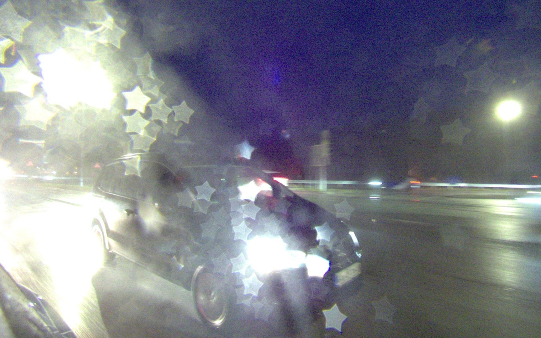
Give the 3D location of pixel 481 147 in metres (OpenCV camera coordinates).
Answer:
(12.27, -1.13, 16.01)

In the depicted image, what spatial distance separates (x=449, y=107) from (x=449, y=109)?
122 millimetres

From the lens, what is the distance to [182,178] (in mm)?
4879

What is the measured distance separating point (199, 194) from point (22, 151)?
44.3 metres

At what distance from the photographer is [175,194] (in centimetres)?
592

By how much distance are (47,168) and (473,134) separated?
4718 cm

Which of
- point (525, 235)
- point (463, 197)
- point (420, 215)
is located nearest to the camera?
point (525, 235)

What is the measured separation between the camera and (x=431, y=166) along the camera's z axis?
17474 millimetres

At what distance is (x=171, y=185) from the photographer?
5943mm

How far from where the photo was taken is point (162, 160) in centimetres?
405

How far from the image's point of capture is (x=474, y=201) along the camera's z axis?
1621cm

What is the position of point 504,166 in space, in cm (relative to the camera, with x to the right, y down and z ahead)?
(6129, -48, 7245)

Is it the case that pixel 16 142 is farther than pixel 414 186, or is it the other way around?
pixel 16 142

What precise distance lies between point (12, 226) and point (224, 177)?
22.7ft

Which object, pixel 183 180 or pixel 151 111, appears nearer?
pixel 151 111

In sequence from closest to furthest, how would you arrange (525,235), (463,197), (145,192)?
(145,192) → (525,235) → (463,197)

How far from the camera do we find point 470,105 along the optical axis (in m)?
16.1

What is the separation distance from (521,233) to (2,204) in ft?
63.1

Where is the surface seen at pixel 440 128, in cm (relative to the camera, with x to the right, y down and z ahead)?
(1067, -235, 1725)

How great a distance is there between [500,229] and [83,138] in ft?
90.2

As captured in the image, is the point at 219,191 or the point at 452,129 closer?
the point at 219,191

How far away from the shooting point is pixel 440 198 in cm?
1718

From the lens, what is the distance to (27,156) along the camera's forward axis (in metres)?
36.9
